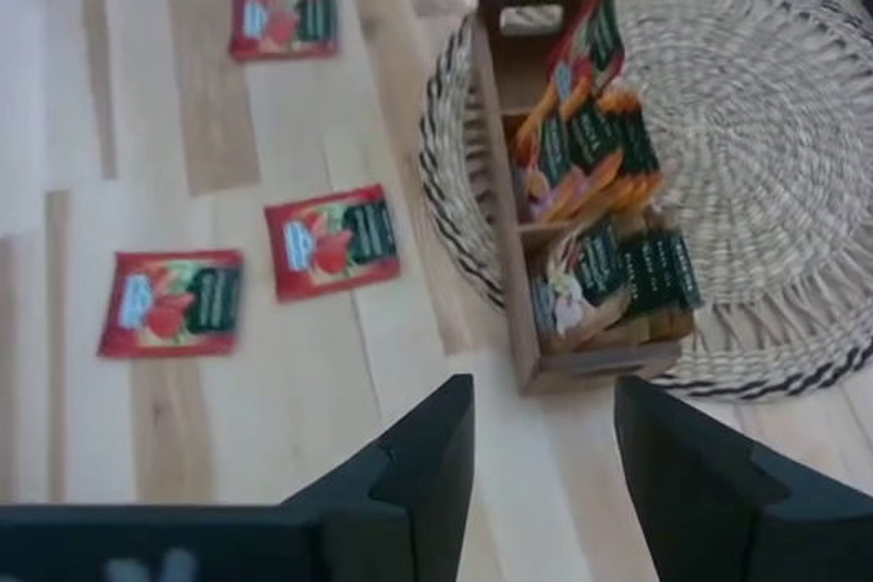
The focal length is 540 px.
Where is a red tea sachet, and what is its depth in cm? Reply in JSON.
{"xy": [174, 291], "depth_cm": 31.9}
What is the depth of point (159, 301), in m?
0.32
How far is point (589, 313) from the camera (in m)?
0.26
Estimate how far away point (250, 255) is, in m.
0.33
